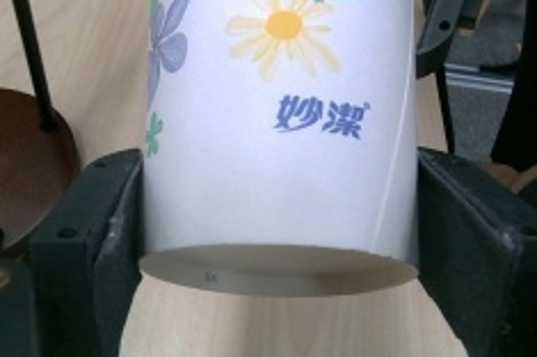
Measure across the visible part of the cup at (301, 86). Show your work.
Actual size ≈ 4.5 cm
Edge pixels: (148, 85), (413, 87)
Size in the image = √((413 - 148)² + (87 - 85)²) = 265 px
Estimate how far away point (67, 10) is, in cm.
32.7
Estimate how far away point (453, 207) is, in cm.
7.8
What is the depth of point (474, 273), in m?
0.073
